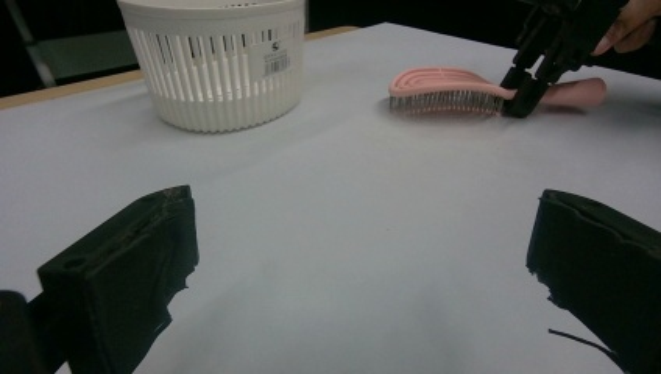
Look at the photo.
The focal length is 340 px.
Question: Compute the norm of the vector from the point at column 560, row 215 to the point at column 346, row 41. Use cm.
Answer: 56.2

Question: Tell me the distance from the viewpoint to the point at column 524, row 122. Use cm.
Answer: 34.6

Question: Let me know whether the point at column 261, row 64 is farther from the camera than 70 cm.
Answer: no

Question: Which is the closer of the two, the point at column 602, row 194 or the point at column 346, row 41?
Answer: point at column 602, row 194

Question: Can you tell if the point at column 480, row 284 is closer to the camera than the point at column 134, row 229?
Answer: no

